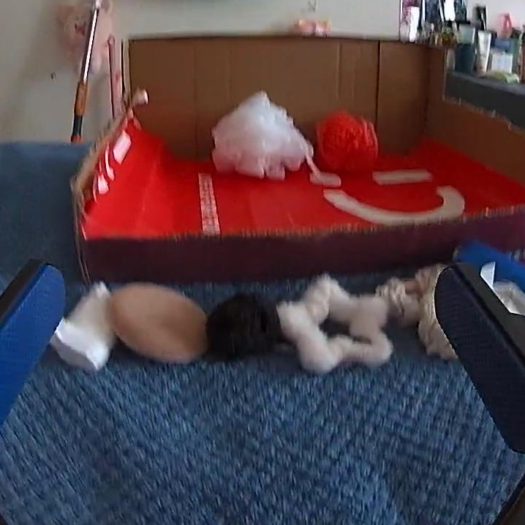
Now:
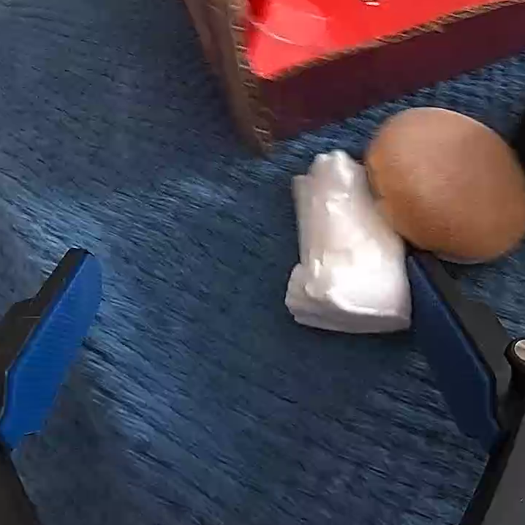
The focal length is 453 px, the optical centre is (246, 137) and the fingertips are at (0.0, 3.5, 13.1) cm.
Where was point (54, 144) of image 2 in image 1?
[0, 251]
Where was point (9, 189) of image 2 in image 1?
out of view
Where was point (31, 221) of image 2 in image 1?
out of view
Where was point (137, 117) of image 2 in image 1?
[46, 254]
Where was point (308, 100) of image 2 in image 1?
[107, 259]
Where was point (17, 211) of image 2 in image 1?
out of view
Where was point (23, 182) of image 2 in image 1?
out of view
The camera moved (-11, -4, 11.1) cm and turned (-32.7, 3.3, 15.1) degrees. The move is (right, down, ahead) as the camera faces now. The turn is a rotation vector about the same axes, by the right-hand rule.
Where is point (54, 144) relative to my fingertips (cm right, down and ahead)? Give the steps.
Match in image 1: (0, 251)
Lens distortion: too large to triangulate
Estimated depth ~ 17.4 cm
Right of the camera ~ -7.9 cm
Down from the camera ~ 0.3 cm
Offset = (right, down, depth) - fingertips = (-7.9, 0.3, 17.4) - (0.0, 3.5, 13.1) = (-7.9, -3.2, 4.3) cm
Is that point where the fingertips would close? no
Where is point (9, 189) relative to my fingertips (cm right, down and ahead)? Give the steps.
Match in image 1: out of view, so can't triangulate
Estimated depth ~ 15.1 cm
Right of the camera ~ -8.8 cm
Down from the camera ~ 2.0 cm
Offset = (right, down, depth) - fingertips = (-8.8, 2.0, 15.1) - (0.0, 3.5, 13.1) = (-8.8, -1.5, 2.0) cm
Is that point where the fingertips would close? no
